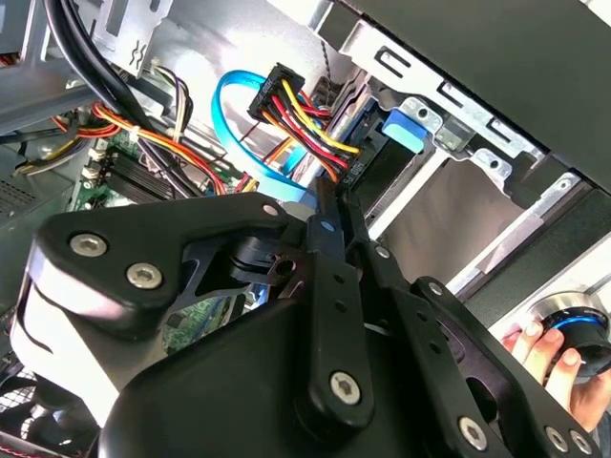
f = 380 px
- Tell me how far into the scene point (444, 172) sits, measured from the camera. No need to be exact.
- About 0.28 meters
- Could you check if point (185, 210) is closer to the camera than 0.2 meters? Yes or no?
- Yes
